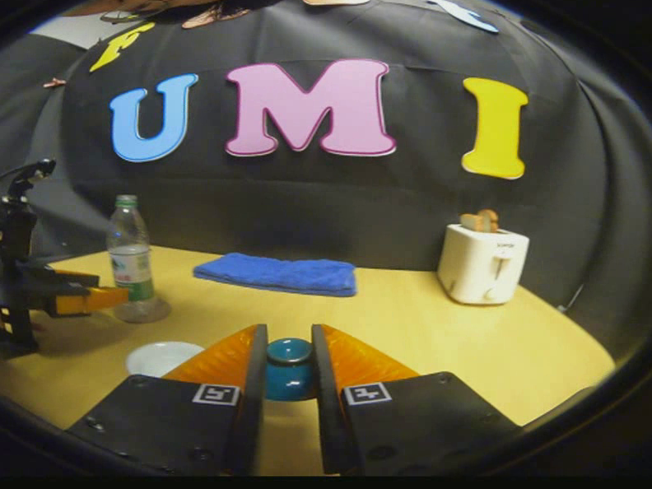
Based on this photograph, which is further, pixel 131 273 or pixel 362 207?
pixel 362 207

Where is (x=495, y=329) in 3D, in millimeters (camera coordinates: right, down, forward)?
(271, 152, 329)

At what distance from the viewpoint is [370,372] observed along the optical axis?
0.307ft

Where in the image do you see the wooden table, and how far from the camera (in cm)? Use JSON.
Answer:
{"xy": [418, 332], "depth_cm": 35.3}

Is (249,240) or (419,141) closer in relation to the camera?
(419,141)

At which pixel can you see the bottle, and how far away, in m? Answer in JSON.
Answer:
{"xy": [130, 258], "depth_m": 0.285}

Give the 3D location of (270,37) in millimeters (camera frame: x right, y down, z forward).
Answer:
(-125, -646, 496)

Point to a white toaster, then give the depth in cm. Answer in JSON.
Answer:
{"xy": [482, 264], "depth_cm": 39.6}

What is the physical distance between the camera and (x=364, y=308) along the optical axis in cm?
43.7

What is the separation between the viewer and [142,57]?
19.94 inches

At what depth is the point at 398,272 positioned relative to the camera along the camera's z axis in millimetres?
622

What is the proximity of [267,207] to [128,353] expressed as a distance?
0.474 meters

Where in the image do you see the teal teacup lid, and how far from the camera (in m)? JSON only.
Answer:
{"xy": [288, 356], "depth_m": 0.119}

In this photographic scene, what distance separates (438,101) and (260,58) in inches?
18.34

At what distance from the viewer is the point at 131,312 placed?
29.9 centimetres

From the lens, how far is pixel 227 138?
0.561 m

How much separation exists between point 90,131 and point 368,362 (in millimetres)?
1088

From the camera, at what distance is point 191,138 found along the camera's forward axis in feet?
1.866

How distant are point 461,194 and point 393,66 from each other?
1.239ft

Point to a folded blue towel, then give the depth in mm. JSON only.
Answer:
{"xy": [277, 273], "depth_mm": 532}

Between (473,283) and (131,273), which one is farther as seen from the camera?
(473,283)

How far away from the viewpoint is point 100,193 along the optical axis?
2.048 ft
